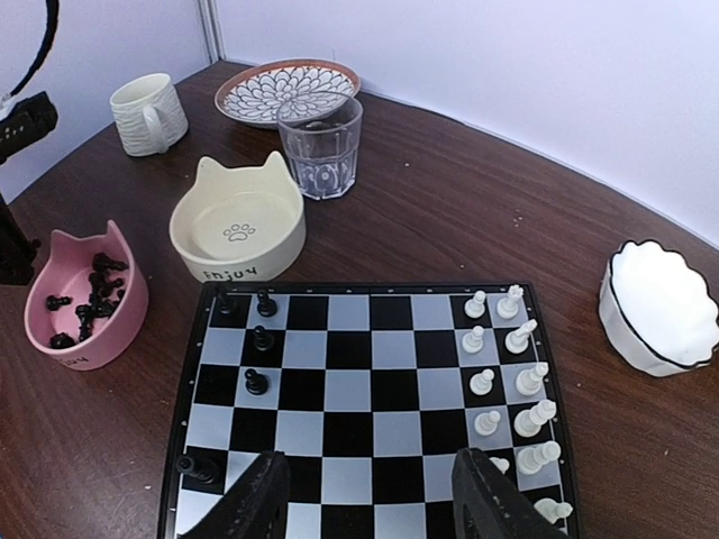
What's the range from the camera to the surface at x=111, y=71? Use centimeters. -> 52.0 cm.
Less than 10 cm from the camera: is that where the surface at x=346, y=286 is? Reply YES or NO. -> NO.
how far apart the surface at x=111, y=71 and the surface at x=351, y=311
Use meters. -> 0.632 m.
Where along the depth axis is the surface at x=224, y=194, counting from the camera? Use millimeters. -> 376 mm.
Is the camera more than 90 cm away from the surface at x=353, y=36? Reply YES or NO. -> NO.
